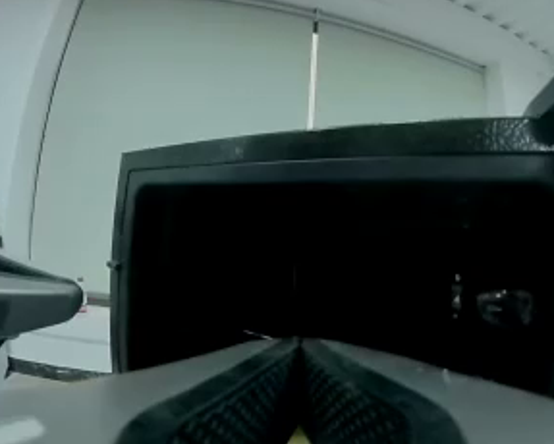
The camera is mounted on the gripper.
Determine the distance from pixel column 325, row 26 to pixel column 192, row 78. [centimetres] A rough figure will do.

107

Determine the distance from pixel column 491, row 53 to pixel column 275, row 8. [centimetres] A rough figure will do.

198

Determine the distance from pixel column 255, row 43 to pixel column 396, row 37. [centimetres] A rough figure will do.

119

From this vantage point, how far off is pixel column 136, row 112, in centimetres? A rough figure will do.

165

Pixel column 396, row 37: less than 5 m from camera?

yep

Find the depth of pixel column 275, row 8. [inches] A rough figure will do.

70

